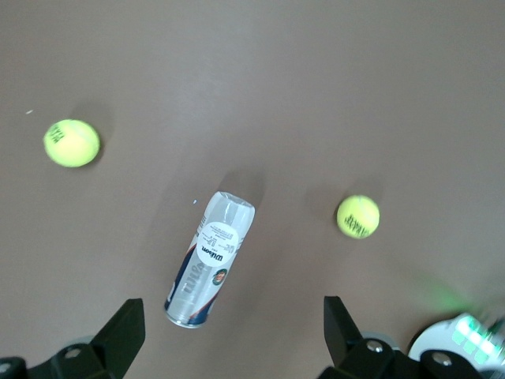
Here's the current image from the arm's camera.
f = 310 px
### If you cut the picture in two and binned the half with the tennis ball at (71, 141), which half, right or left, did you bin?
Left

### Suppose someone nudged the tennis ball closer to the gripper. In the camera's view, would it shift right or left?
Right

